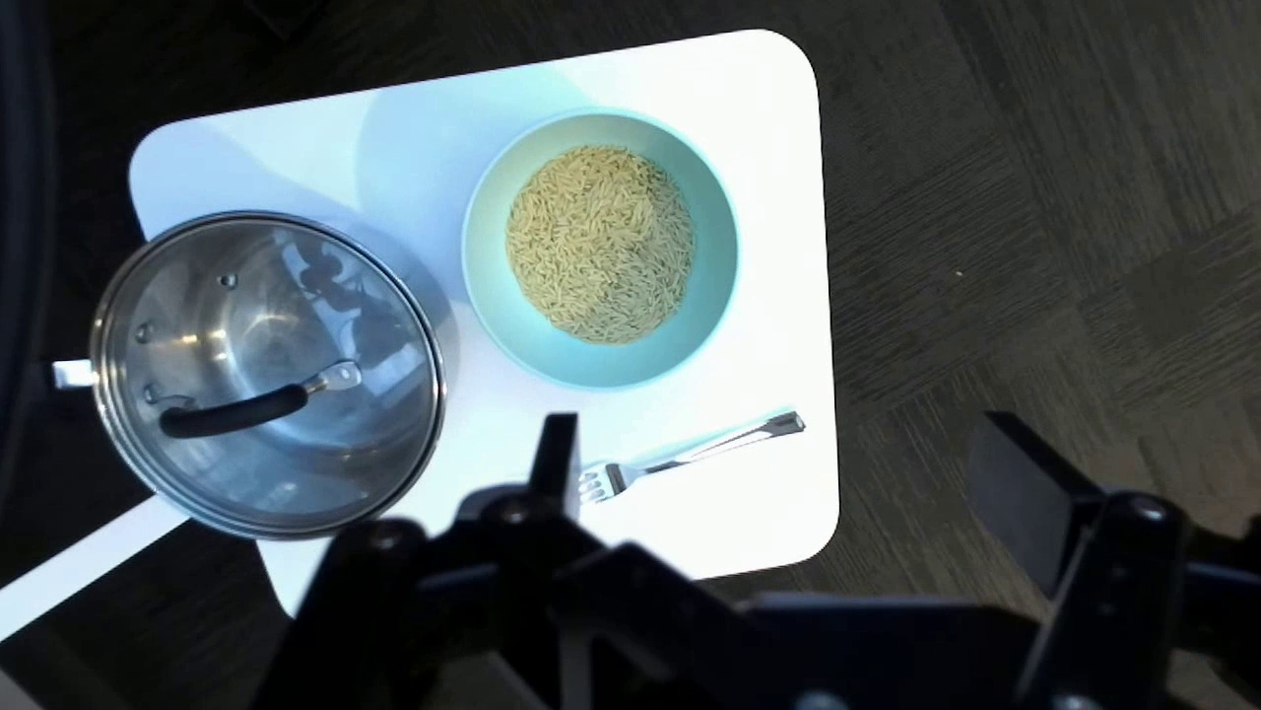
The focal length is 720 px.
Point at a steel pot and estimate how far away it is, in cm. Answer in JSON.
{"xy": [270, 474], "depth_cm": 39.2}
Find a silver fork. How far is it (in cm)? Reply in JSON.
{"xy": [714, 450], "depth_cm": 48.9}
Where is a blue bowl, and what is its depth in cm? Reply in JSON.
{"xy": [604, 366], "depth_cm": 41.8}
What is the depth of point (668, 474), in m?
0.494
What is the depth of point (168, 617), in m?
1.310
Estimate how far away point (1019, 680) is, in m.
0.075
